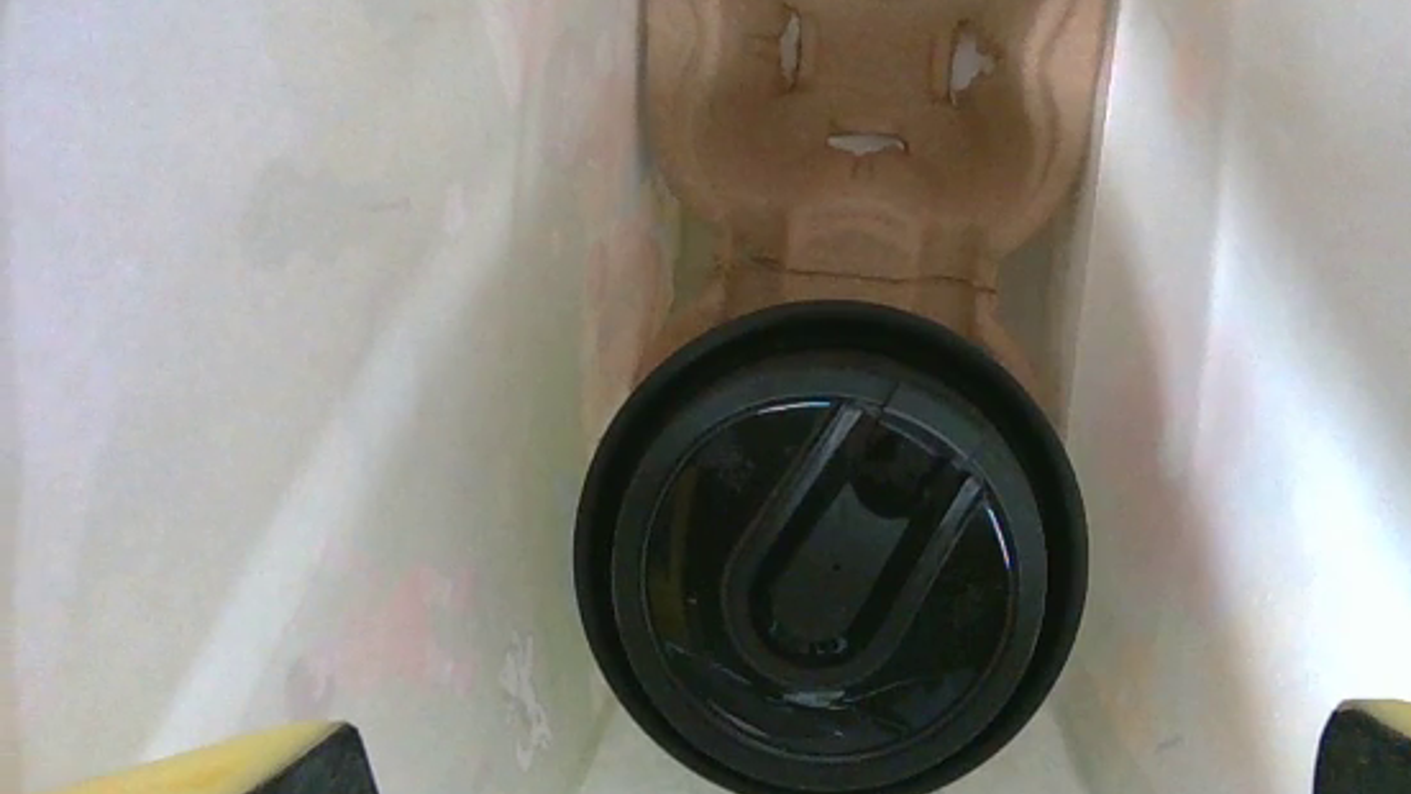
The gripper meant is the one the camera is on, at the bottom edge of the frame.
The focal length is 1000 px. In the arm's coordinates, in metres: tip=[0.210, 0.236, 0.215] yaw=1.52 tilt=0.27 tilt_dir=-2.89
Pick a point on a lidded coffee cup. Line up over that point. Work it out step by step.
Lidded coffee cup: pixel (830, 536)
Where the gripper would land: (875, 524)
Error right in the image: about -0.007 m
Error up in the image: about -0.002 m
Image right, in the arm's axes = (cos(yaw), sin(yaw)) = (cos(1.52), sin(1.52)) = (0.051, 0.999)
Image up, in the arm's axes = (-sin(yaw), cos(yaw)) = (-0.999, 0.051)
Move = error right * image right + error up * image up = -0.007 * (0.051, 0.999) + (-0.002) * (-0.999, 0.051) = (0.002, -0.007) m
New position = tip + move = (0.210, 0.236) + (0.002, -0.007) = (0.212, 0.229) m
Length of the move = sqrt(0.002^2 + (-0.007)^2) = 0.007 m
Lined up already (within 0.02 m)? 0.007 < 0.02, so yes
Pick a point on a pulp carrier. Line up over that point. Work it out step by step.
Pulp carrier: pixel (871, 60)
Where the gripper would land: (875, 524)
Error right in the image: about -0.004 m
Error up in the image: about 0.087 m
Image right, in the arm's axes = (cos(yaw), sin(yaw)) = (cos(1.52), sin(1.52)) = (0.051, 0.999)
Image up, in the arm's axes = (-sin(yaw), cos(yaw)) = (-0.999, 0.051)
Move = error right * image right + error up * image up = -0.004 * (0.051, 0.999) + 0.087 * (-0.999, 0.051) = (-0.087, 0.000) m
New position = tip + move = (0.210, 0.236) + (-0.087, 0.000) = (0.123, 0.236) m
Length of the move = sqrt((-0.087)^2 + 0.000^2) = 0.087 m
Lined up already (within 0.02 m)? 0.087 >= 0.02, so no
